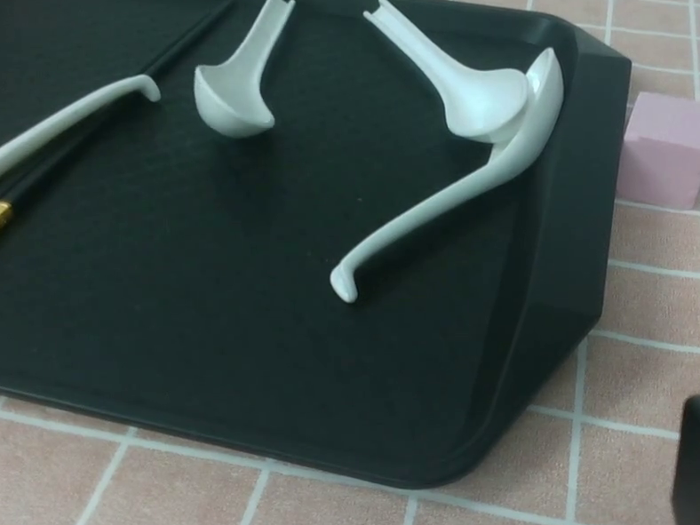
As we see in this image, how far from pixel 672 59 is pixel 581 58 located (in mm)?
89

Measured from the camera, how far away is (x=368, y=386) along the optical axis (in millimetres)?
292

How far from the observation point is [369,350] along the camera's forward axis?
0.996 ft

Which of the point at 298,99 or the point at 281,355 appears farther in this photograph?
the point at 298,99

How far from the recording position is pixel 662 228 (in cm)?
34.9

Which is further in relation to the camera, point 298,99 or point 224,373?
point 298,99

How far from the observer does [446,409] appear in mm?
283

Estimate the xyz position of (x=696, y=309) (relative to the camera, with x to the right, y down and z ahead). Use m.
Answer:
(0.139, 0.019, 0.315)

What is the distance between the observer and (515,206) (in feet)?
1.175

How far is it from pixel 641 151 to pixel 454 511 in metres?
0.182

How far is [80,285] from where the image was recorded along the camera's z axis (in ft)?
1.090

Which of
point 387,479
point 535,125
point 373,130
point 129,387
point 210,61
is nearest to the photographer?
point 387,479

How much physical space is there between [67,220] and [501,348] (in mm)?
196

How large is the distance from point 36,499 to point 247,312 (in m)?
0.097

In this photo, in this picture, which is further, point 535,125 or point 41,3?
point 41,3

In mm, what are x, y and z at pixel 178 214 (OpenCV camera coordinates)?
(-75, -21, 361)

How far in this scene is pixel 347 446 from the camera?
0.900 ft

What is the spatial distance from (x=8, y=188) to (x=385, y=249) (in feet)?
0.552

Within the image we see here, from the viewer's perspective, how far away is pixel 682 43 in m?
0.462

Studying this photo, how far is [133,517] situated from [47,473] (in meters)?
0.035

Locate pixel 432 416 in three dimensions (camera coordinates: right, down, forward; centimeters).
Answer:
(2.9, 5.4, 28.2)

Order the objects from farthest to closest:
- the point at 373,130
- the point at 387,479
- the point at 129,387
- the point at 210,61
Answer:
1. the point at 210,61
2. the point at 373,130
3. the point at 129,387
4. the point at 387,479

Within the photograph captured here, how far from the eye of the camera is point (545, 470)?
267 mm
